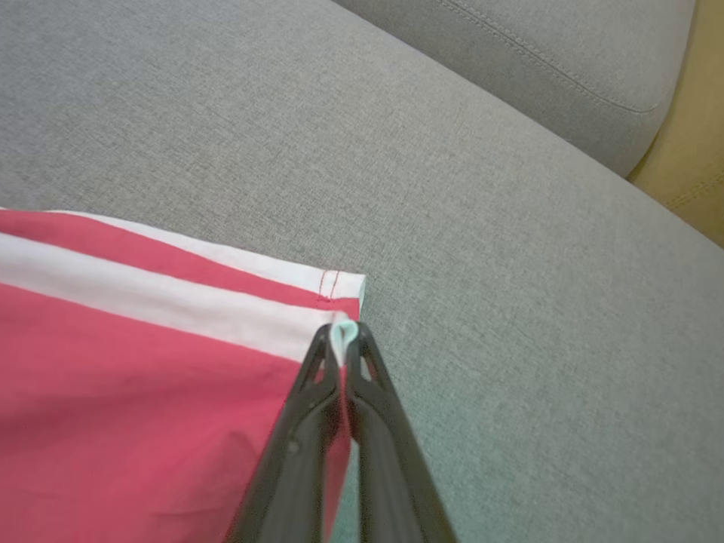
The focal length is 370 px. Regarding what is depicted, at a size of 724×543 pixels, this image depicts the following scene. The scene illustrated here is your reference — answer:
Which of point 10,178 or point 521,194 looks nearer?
point 10,178

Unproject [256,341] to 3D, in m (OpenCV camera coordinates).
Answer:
(-0.043, 0.029, 0.151)

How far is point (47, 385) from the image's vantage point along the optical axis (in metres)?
0.117

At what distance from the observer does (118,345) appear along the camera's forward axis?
0.434 ft

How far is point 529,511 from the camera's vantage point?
0.181m

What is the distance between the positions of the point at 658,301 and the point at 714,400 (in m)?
0.071

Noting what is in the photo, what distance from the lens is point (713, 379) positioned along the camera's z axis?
25.7cm

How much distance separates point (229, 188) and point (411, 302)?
0.116 meters

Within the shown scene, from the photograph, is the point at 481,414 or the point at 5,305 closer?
the point at 5,305

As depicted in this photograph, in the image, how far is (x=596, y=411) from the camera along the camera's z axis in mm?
213

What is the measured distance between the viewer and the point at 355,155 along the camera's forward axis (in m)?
0.231

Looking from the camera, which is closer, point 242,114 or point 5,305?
point 5,305

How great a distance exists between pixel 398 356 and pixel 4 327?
0.536 feet

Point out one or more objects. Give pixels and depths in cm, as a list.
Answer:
- garment (41, 363): 12.1 cm

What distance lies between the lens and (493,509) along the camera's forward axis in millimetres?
175

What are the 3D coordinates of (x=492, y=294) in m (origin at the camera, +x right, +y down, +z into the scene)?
(0.075, 0.013, 0.221)

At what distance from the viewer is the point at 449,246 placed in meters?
0.225

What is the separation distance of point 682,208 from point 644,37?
0.857 feet
